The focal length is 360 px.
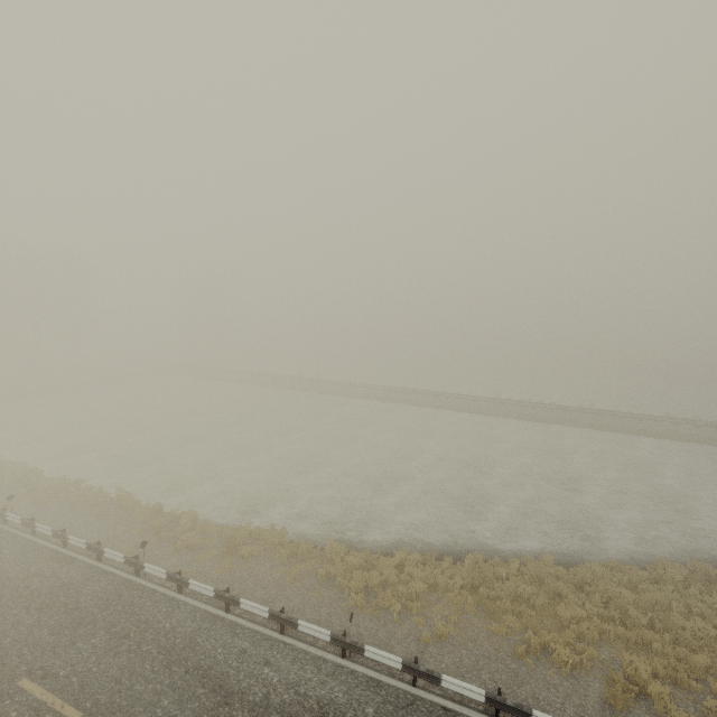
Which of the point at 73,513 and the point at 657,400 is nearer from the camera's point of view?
the point at 73,513

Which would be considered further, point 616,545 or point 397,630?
point 616,545

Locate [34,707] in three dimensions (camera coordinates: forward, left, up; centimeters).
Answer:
(845, 765, -823)

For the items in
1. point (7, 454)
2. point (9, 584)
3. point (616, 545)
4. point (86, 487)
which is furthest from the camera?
point (7, 454)

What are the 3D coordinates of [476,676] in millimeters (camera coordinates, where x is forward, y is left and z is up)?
(9750, -3214, -8638)

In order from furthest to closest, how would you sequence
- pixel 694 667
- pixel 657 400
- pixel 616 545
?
pixel 657 400 > pixel 616 545 > pixel 694 667

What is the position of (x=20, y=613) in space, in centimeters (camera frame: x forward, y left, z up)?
(1102, 1038, -783)

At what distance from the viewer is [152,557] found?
46.0ft

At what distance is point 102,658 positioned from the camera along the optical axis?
969 cm

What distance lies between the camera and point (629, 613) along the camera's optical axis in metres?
11.6

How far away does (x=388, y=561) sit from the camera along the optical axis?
44.4 ft

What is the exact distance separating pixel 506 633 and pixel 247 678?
301 inches

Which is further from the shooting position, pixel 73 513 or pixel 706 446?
pixel 706 446

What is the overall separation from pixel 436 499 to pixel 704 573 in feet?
35.6

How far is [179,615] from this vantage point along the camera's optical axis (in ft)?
36.7

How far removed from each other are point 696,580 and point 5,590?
24301 mm

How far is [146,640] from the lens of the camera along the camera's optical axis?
33.7 ft

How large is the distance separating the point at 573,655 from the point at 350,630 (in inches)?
250

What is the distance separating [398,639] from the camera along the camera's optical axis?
10789mm

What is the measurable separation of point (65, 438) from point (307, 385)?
23.1 meters
